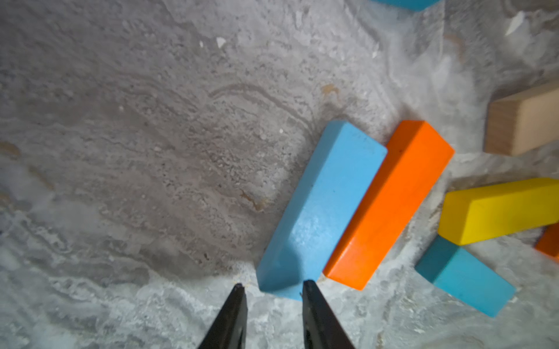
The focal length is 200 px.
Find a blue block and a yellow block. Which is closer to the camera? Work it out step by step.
Blue block: at (348, 155), depth: about 8.6 cm
Yellow block: at (492, 211), depth: about 12.1 cm
Compare the depths: 8.6 < 12.1
Closer to the camera: blue block
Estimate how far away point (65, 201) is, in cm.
7.9
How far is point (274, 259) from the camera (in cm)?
9.3
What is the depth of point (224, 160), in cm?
8.9
